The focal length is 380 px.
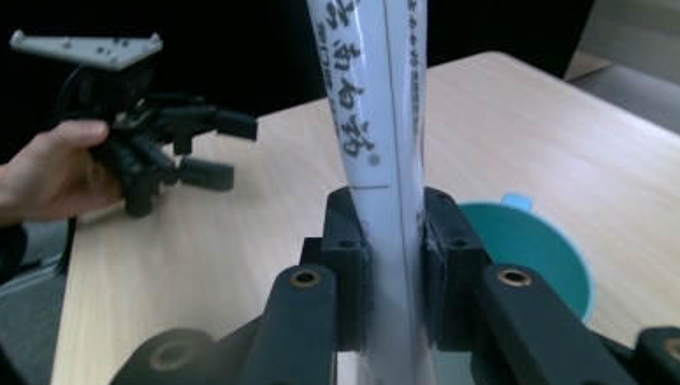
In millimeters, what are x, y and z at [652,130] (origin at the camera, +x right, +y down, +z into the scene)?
(340, -67, 401)

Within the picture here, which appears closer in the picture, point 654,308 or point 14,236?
point 654,308

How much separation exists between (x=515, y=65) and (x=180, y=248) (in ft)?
1.66

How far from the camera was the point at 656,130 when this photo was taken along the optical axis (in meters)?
0.40

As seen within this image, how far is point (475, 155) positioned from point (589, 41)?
147.1 cm

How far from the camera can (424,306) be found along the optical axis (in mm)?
86

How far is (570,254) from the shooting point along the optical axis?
0.18m

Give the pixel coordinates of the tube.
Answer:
(385, 160)

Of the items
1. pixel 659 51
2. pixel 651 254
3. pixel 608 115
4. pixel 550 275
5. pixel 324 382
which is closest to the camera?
pixel 324 382

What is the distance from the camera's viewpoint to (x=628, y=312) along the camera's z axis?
0.825 ft

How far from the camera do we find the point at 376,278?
0.268 feet

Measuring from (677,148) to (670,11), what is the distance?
121.6 cm

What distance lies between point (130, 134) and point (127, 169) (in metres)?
0.04

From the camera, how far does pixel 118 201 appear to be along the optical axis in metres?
0.41

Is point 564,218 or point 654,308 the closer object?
point 654,308

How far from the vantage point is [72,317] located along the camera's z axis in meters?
0.31

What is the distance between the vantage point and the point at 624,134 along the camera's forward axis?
1.313 feet

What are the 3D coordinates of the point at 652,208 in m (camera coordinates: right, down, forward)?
(0.270, 0.014, 0.318)
